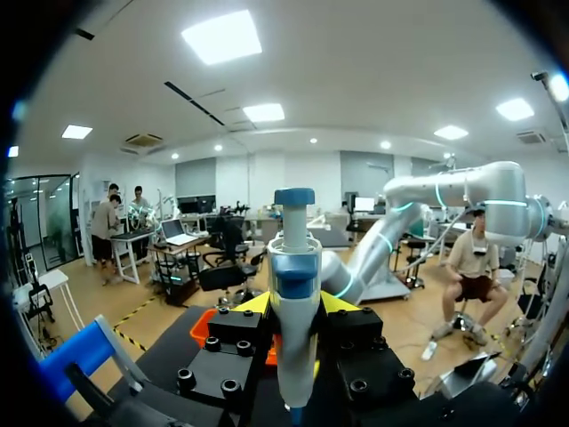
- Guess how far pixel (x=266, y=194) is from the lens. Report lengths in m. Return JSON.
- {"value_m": 5.1}
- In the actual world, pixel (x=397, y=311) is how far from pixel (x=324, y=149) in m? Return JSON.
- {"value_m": 4.4}
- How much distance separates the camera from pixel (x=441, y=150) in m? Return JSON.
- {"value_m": 3.6}
